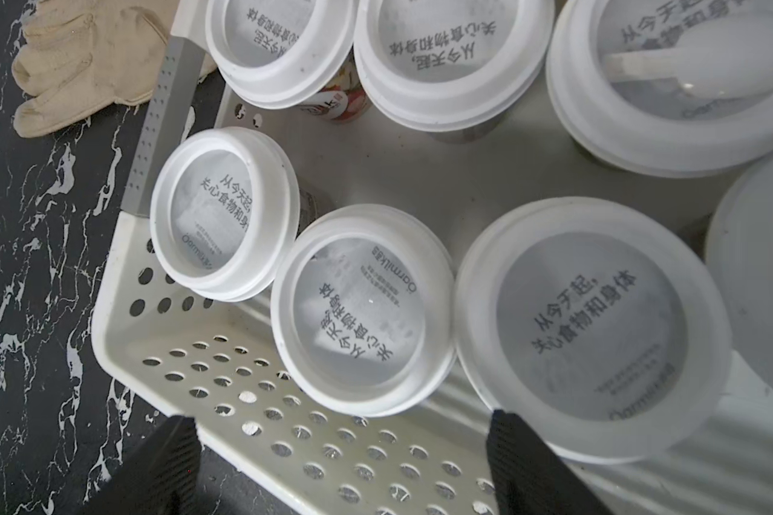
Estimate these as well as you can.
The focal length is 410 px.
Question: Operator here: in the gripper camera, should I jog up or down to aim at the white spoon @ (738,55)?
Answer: up

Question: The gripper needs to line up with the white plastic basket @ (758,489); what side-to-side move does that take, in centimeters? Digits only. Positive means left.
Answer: -15.6

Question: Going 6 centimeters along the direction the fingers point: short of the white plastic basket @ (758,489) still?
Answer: no

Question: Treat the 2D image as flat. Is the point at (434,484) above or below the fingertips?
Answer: below

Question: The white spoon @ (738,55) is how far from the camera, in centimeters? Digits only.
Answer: 11.4

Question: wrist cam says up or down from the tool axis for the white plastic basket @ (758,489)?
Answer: down

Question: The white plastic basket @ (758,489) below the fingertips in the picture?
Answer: yes

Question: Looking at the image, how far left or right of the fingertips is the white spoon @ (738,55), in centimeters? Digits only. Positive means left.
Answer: -11.0

